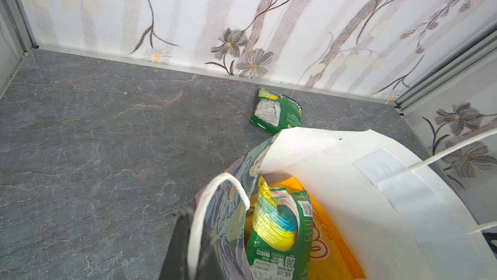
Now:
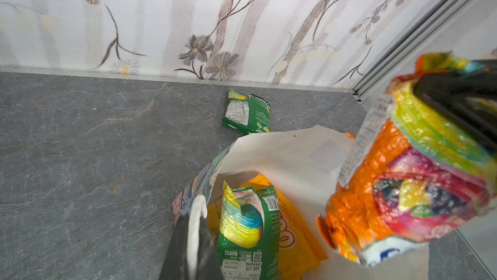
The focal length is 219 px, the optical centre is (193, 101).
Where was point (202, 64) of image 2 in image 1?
[233, 60]
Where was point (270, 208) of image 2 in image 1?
[305, 213]
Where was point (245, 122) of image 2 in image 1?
[275, 123]
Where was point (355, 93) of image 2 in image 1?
[397, 105]
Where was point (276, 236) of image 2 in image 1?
[308, 244]
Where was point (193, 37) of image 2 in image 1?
[228, 30]
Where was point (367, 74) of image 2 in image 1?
[414, 86]
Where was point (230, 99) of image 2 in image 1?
[261, 98]
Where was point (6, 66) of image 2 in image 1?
[47, 45]
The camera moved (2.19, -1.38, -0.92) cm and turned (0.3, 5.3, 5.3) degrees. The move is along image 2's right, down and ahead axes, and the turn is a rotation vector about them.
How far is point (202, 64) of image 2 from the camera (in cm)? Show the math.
Match in image 1: (233, 60)
Lens distortion: small
With the camera's turn undone = (233, 60) rotated by (-0.3, -5.3, -5.3) degrees = (209, 59)
Disparity in x = 209 − 202 = 7 px, too small to triangulate
Depth by eye ≈ 64.5 cm
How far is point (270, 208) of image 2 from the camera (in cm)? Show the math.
Match in image 1: (305, 213)
Lens distortion: small, but non-square pixels can throw off triangulation
Depth by eye ≈ 29.1 cm
